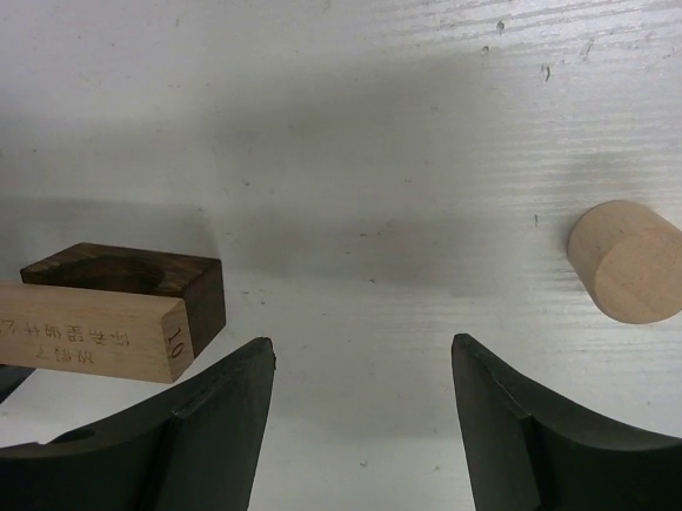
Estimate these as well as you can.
**Question:** If one sentence says the dark brown cube @ (87, 264) is not left of centre and another says the dark brown cube @ (87, 264) is not right of centre, which sentence is wrong, the first or the second?
**Answer:** the first

**Question:** Laying a cloth over one half of the frame, left or right, which half leaves the pale cylinder @ (641, 269) uncovered?
**Answer:** left

**Question:** Using pixel coordinates with the origin at the top-left corner, does the dark brown cube @ (87, 264) have a larger x value than the pale cylinder @ (641, 269)?
**Answer:** no

